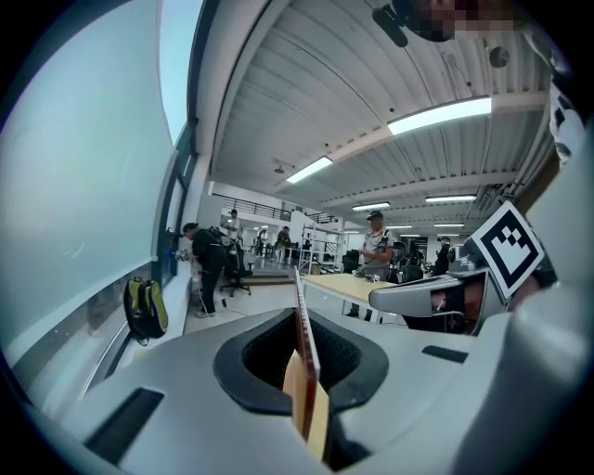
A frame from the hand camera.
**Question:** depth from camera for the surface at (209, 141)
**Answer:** 174.4 centimeters

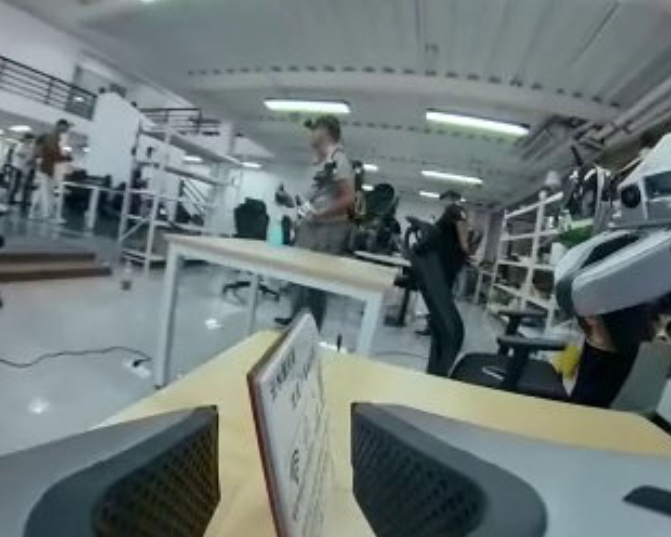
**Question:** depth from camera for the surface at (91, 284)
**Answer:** 255.5 centimeters

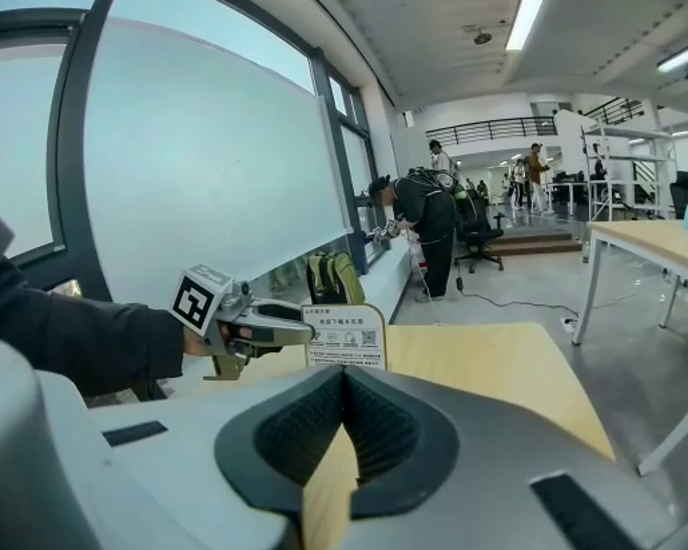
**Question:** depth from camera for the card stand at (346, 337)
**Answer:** 26.2 centimeters

